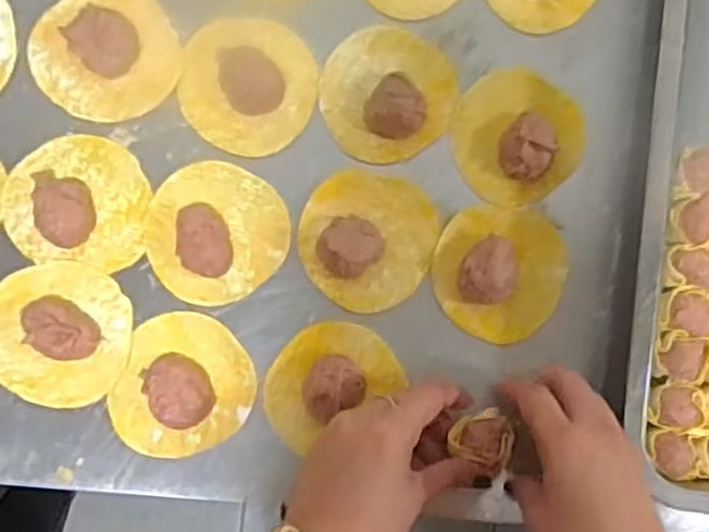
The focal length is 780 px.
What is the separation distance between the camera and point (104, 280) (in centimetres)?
48.2

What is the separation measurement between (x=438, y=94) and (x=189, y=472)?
0.271m

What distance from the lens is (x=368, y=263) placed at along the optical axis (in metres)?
0.465

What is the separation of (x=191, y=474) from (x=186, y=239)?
0.135 meters

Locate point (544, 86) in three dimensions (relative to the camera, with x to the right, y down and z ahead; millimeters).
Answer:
(119, -112, 487)

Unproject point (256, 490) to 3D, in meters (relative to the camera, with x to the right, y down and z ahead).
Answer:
(-0.057, 0.131, 0.460)

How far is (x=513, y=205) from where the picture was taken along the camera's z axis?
1.565 ft

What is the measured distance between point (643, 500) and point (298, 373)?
0.210m

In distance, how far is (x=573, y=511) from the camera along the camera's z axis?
348mm

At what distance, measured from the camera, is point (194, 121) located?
1.623 ft

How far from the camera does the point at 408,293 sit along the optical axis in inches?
18.51

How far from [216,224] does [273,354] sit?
0.081 metres

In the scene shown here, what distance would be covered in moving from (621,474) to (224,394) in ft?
0.765

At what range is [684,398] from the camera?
1.364 feet

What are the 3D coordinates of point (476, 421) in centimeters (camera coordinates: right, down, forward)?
(6.8, 8.7, 42.6)

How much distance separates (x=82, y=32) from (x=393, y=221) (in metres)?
0.205

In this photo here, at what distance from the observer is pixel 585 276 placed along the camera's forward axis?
0.470 meters

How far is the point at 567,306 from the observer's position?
46.5 centimetres
